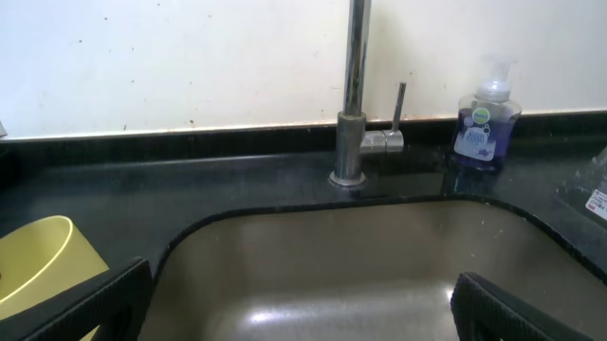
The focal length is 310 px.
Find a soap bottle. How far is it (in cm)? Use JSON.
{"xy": [489, 113], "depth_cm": 44.5}
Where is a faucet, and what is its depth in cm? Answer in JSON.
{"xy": [358, 142], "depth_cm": 41.2}
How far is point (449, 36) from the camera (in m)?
0.473
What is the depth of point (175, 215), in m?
0.380
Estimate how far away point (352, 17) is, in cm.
35.8
